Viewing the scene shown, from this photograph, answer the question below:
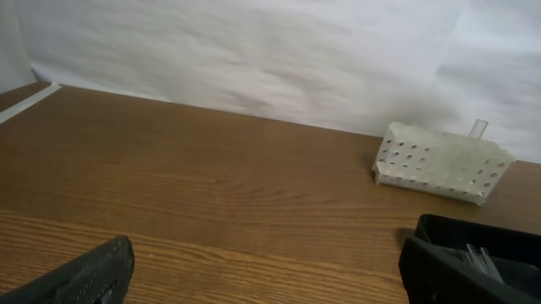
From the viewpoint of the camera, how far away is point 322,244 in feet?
1.091

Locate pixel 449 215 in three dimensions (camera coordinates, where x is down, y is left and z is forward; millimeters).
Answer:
(97, -284, 418)

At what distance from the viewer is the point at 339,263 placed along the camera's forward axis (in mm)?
311

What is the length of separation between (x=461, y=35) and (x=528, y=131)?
27.9 cm

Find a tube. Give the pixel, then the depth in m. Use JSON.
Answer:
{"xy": [479, 129], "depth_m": 0.603}

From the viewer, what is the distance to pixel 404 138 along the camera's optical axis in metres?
0.436

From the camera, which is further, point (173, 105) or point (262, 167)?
point (173, 105)

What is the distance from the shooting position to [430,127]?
0.612 m

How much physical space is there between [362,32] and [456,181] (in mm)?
320

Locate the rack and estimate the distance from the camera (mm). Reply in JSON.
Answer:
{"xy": [439, 160], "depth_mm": 448}

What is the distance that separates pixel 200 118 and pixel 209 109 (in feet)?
0.176

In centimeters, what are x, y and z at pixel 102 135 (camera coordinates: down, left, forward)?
(-3.0, 28.2, 47.4)

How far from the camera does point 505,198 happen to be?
481 mm

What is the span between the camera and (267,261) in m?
0.301

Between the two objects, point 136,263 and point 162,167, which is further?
point 162,167

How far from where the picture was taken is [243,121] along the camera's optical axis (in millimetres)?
606

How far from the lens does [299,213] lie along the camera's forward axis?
376 millimetres

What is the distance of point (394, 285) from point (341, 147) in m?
0.312

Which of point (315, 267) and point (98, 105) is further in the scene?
point (98, 105)
